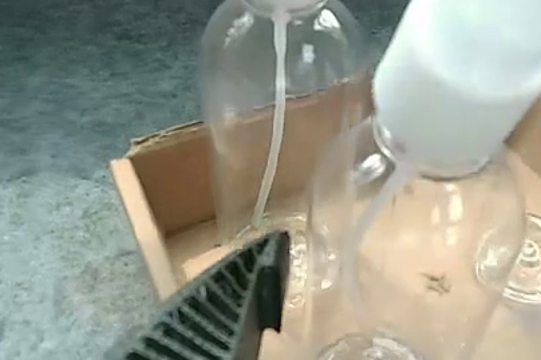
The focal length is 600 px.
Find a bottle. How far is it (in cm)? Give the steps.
Position in the image: (284, 50)
Opposite edges: (205, 32), (362, 32)
Size in the image = 362 - 205 = 157 px
Actual size ≈ 3.7 cm
Distance = focal length × actual size / size in the image = 600 × 3.7 / 157 = 14.1 cm
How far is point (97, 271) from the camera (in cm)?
19.4
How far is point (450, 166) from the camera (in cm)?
9.1
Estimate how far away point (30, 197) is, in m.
0.214
